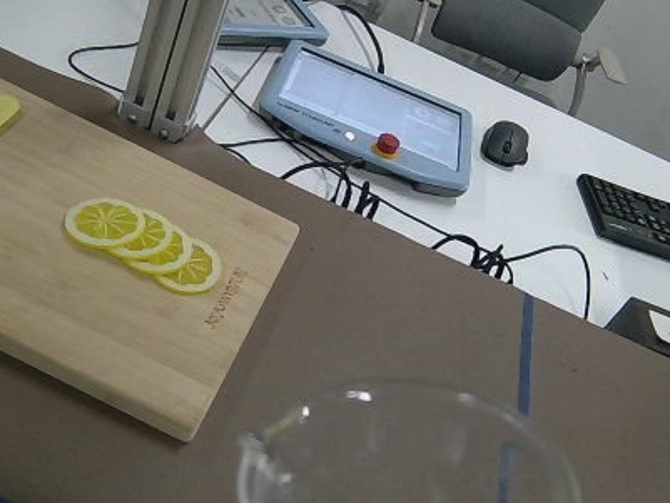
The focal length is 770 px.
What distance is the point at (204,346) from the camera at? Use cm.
55.4
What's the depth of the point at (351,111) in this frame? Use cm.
105.2
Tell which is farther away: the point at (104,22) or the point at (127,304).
point at (104,22)
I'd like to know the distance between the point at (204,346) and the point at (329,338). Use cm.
11.7
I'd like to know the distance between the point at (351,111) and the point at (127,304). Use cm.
57.5
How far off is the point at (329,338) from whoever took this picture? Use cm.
63.0
